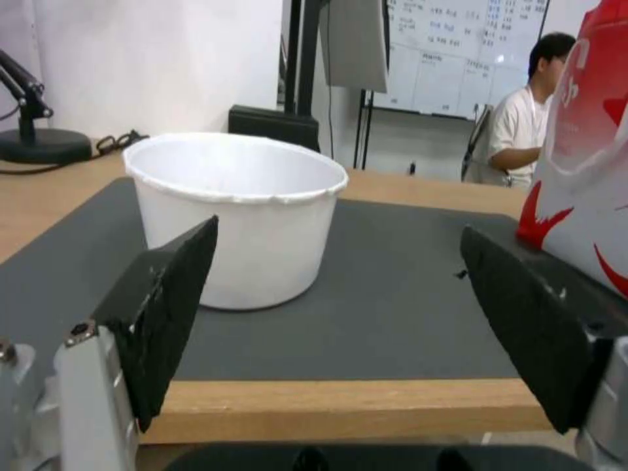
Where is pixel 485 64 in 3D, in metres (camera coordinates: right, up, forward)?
(1.543, 1.172, 2.860)

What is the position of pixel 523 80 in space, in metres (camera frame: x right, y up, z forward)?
(1.952, 1.098, 2.946)

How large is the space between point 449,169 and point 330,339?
10.771 ft

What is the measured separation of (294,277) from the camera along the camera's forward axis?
0.340 metres

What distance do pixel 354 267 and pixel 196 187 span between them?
22.9 centimetres

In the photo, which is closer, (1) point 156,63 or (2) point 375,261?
(2) point 375,261

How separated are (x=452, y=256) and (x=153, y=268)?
1.651 ft

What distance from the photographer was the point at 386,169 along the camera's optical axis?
10.339 ft

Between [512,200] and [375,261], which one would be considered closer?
[375,261]

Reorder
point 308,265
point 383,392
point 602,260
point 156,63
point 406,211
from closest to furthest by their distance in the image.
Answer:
point 383,392, point 308,265, point 602,260, point 406,211, point 156,63

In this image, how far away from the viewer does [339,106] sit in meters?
2.863

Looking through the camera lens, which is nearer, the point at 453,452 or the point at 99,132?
the point at 453,452

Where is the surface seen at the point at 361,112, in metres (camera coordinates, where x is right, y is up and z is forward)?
(0.405, 0.810, 2.753)

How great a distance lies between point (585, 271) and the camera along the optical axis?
1.502ft

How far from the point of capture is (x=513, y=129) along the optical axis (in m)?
1.952

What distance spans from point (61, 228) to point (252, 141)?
0.847 ft

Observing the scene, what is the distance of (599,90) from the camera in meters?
0.396

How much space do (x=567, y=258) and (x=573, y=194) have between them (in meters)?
0.077

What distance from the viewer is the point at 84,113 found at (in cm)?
75.6

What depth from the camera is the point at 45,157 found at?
1.868 ft

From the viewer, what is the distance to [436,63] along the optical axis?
9.142 feet

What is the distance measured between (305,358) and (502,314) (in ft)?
0.690

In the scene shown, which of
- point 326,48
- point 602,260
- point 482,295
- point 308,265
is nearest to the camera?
point 482,295
